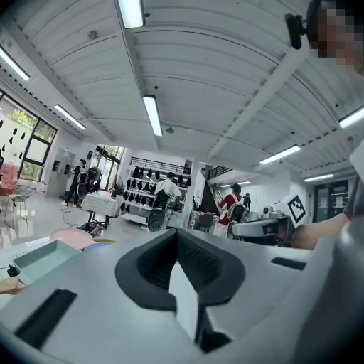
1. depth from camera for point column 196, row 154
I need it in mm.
4078 millimetres
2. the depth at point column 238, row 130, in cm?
204.8 centimetres
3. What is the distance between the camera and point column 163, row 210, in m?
2.015 metres
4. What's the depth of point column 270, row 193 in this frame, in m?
4.152 metres
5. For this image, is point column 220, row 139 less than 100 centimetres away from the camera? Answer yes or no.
no
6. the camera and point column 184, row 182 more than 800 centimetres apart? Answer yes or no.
no
